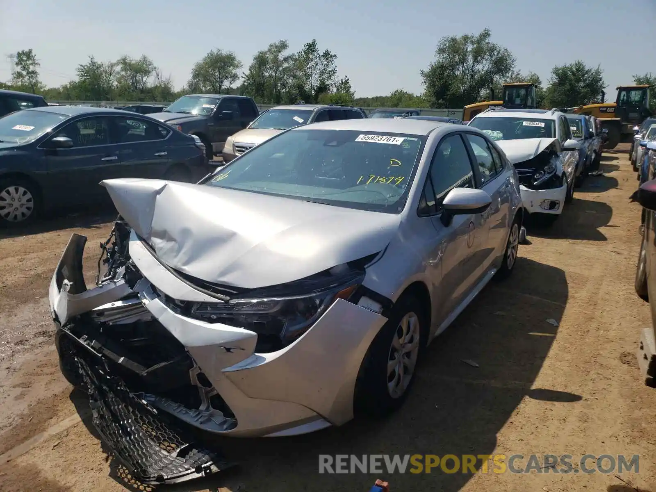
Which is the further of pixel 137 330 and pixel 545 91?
pixel 545 91

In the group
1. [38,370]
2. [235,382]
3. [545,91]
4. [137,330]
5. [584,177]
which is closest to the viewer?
[235,382]

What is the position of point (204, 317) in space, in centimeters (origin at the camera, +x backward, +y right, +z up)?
(-263, -60, -34)

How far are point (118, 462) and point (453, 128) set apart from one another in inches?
136

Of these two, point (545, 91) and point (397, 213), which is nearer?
point (397, 213)

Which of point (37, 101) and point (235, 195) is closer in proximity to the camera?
point (235, 195)

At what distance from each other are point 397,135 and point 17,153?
5.68 metres

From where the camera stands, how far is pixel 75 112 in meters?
8.23

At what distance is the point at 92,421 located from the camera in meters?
3.03

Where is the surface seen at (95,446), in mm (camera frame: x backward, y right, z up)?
(-2994, -1277, -1099)

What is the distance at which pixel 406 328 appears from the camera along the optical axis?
3.22m

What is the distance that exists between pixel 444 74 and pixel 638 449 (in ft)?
195

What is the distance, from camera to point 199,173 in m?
9.94

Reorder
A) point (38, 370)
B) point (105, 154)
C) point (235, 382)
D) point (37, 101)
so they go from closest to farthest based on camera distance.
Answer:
point (235, 382) < point (38, 370) < point (105, 154) < point (37, 101)

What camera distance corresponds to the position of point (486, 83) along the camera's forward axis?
5875 centimetres

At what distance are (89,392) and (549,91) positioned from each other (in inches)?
2420

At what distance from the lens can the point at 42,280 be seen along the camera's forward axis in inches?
215

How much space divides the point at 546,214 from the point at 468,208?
539 cm

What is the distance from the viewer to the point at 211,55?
6762 cm

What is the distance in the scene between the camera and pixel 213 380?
254cm

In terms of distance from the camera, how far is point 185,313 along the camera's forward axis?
2676 millimetres

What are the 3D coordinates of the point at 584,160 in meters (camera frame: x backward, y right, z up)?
(-13.41, 6.30, 2.11)

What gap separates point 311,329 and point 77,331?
4.59 ft
